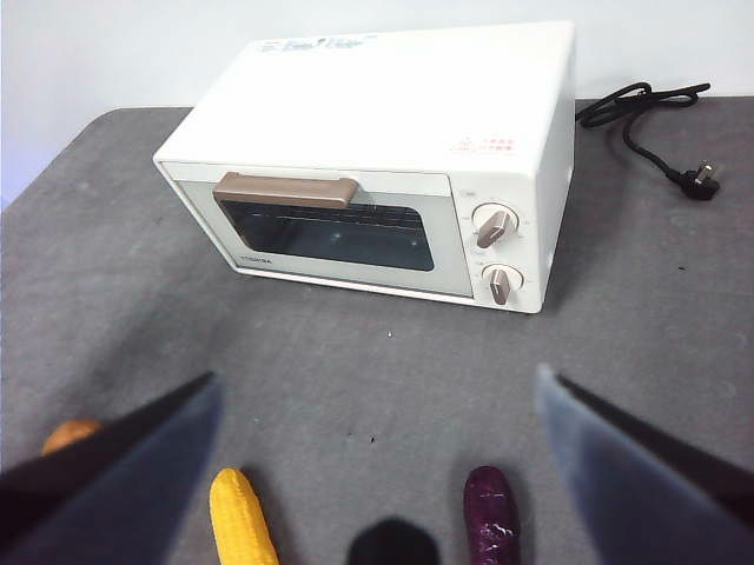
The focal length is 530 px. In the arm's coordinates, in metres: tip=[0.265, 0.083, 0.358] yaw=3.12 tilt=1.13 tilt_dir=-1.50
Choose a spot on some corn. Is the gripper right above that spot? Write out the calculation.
Corn: pixel (242, 536)
Spot straight below the gripper: below the image
Offset right in the image ≈ -0.172 m
Offset up in the image ≈ 0.067 m
Image right, in the arm's axes = (cos(yaw), sin(yaw)) = (cos(3.12), sin(3.12)) = (-1.000, 0.022)
Image up, in the arm's axes = (-sin(yaw), cos(yaw)) = (-0.022, -1.000)
Move = offset right · image right + offset up · image up = -0.172 · (-1.000, 0.022) + 0.067 · (-0.022, -1.000) = (0.171, -0.071) m
Goal = tip + move = (0.265, 0.083) + (0.171, -0.071) = (0.436, 0.012) m
Length of the move = √(0.171² + (-0.071)²) = 0.185 m
Lined up (within 0.02 m)? 0.185 ≥ 0.02, so no
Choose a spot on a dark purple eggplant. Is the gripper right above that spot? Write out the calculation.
Dark purple eggplant: pixel (493, 529)
Spot straight below the gripper: below the image
Offset right in the image ≈ 0.024 m
Offset up in the image ≈ 0.061 m
Image right, in the arm's axes = (cos(yaw), sin(yaw)) = (cos(3.12), sin(3.12)) = (-1.000, 0.022)
Image up, in the arm's axes = (-sin(yaw), cos(yaw)) = (-0.022, -1.000)
Move = offset right · image right + offset up · image up = 0.024 · (-1.000, 0.022) + 0.061 · (-0.022, -1.000) = (-0.025, -0.060) m
Goal = tip + move = (0.265, 0.083) + (-0.025, -0.060) = (0.240, 0.023) m
Length of the move = √((-0.025)² + (-0.060)²) = 0.065 m
Lined up (within 0.02 m)? 0.065 ≥ 0.02, so no
